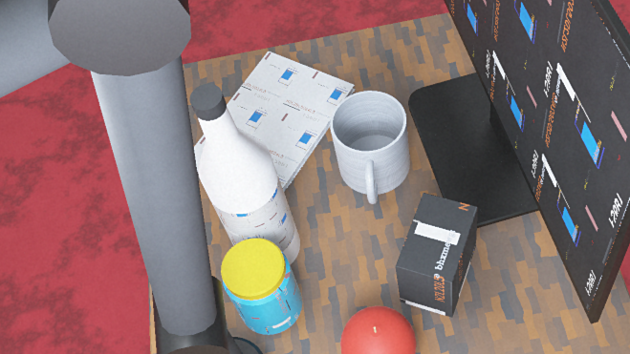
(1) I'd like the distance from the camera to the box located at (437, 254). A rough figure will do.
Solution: 34 in
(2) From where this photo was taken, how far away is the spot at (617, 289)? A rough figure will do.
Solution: 36 in
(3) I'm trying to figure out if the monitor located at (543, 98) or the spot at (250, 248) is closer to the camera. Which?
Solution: the monitor located at (543, 98)
